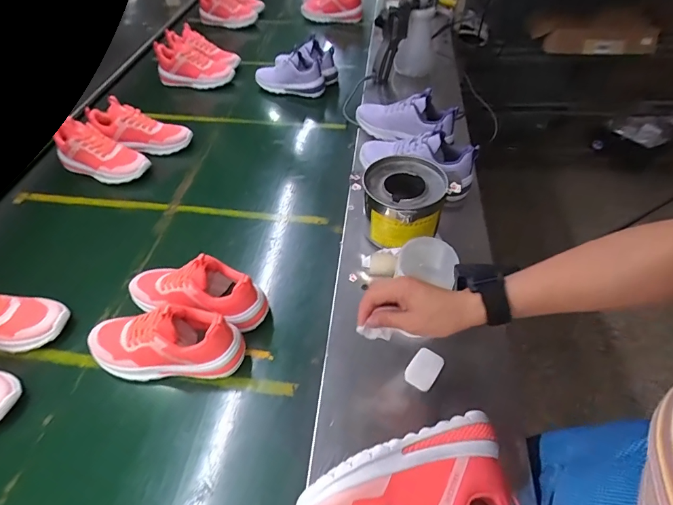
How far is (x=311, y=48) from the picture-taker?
108.6 cm

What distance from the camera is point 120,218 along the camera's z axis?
2.687 feet

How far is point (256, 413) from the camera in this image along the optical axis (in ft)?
1.773

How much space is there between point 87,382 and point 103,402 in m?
0.044

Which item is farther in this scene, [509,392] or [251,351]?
[509,392]

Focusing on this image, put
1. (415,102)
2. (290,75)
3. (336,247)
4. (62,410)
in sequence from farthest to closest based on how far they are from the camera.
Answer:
(290,75) > (415,102) > (336,247) > (62,410)

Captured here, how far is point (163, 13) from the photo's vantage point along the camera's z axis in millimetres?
1554

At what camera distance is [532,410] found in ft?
4.109

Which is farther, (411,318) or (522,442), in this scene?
(522,442)

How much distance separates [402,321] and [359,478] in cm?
16.2

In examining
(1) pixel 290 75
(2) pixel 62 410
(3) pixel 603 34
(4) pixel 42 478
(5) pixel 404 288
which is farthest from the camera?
(3) pixel 603 34

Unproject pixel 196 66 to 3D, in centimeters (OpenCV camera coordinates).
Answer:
(-40.1, -53.3, 110.3)

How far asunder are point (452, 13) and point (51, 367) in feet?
5.324

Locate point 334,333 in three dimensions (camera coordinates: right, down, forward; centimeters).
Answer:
(-0.4, 12.3, 58.7)

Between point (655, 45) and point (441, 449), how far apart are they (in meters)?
1.768

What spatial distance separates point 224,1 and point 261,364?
1381 millimetres

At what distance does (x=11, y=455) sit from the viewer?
1.696 feet

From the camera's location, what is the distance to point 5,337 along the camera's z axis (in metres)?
0.584

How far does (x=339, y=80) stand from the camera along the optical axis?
1.170 m

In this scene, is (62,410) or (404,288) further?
(62,410)

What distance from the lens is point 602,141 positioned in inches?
70.51

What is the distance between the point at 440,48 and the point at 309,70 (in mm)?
410

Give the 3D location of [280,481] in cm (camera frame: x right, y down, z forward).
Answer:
(-7.0, 28.5, 48.0)
